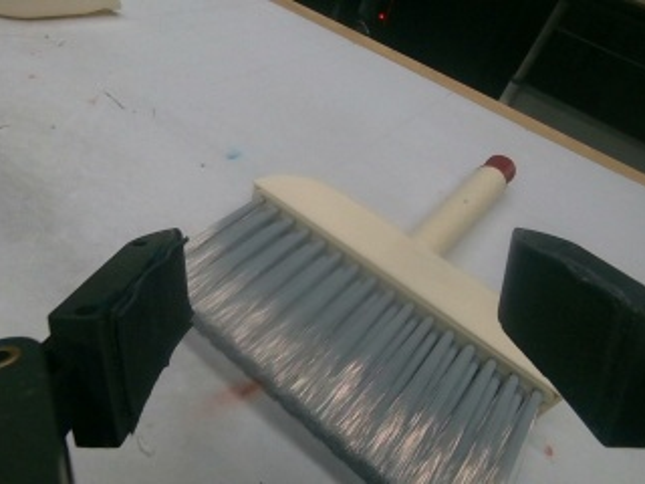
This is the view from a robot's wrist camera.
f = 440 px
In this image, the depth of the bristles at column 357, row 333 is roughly 173 mm.
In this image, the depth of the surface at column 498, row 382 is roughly 170 mm.
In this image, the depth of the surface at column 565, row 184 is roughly 352 mm.
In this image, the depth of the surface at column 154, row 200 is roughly 217 mm.
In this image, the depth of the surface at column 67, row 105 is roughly 256 mm.
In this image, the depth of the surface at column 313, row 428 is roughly 150 mm.
